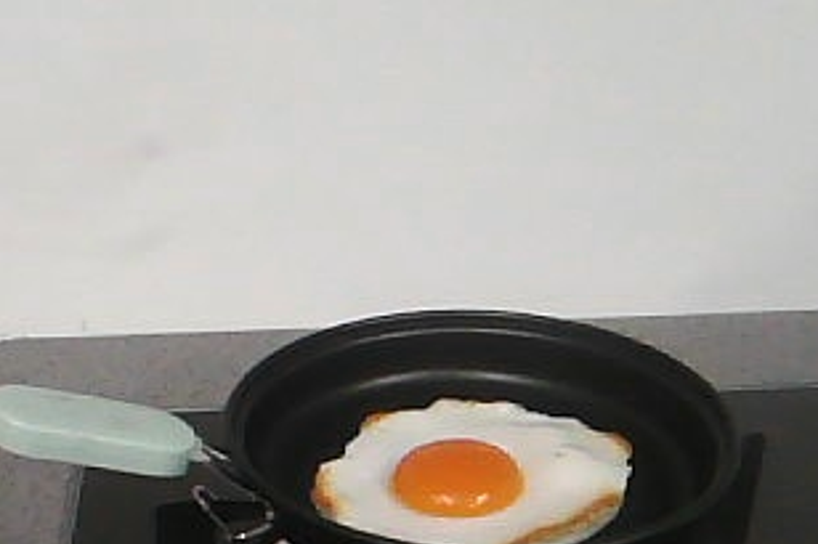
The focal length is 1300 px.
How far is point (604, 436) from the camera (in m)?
0.44
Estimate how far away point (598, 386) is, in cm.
48.4
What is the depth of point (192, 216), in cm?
68.8
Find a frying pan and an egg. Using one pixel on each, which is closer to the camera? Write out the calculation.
Frying pan: pixel (296, 409), depth ~ 47.7 cm
Egg: pixel (455, 471), depth ~ 42.1 cm
Compare the depths: 42.1 < 47.7
Closer to the camera: egg
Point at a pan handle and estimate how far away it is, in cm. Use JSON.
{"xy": [35, 423], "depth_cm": 37.6}
